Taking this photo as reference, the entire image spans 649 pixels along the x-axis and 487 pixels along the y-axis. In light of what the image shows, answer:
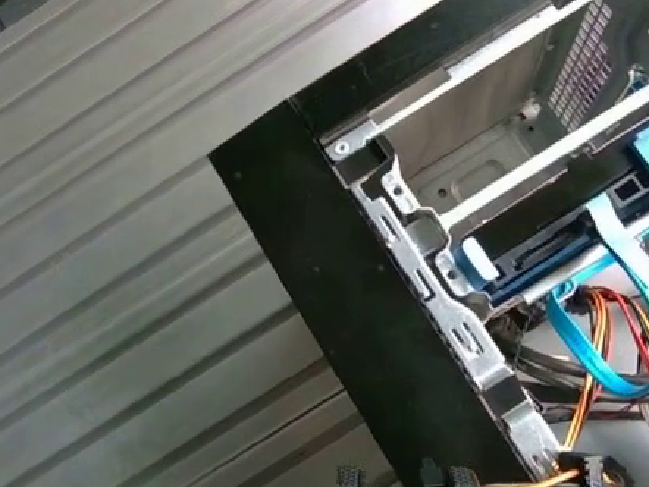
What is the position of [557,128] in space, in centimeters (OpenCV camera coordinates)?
(14.1, -7.0, 34.3)

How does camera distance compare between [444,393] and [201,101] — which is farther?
[201,101]

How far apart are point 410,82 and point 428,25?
0.02 metres

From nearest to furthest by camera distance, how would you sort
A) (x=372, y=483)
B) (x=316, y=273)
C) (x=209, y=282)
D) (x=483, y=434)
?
(x=483, y=434)
(x=316, y=273)
(x=372, y=483)
(x=209, y=282)

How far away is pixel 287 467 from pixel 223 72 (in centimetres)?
26.7

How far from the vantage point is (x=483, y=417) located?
0.17 m

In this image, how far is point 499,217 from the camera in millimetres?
205

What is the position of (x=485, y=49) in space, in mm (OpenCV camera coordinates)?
(57, -69, 203)

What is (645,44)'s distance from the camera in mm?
225

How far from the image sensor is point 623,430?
1.038 feet

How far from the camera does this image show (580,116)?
31.0cm

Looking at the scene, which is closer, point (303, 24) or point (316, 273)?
point (316, 273)

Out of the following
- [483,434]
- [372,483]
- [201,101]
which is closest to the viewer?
[483,434]

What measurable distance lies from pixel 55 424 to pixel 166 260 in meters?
0.13

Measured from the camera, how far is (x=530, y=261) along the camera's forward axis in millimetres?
203

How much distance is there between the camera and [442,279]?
200 millimetres

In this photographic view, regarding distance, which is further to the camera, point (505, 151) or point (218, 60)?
point (218, 60)

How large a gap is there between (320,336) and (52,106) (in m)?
0.34

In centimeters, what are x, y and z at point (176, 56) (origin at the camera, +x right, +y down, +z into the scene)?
(-10.3, -13.2, 42.4)

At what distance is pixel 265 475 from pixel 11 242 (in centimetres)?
24.0

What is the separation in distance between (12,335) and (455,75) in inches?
13.78

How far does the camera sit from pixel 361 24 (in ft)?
1.31

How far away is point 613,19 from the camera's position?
233mm
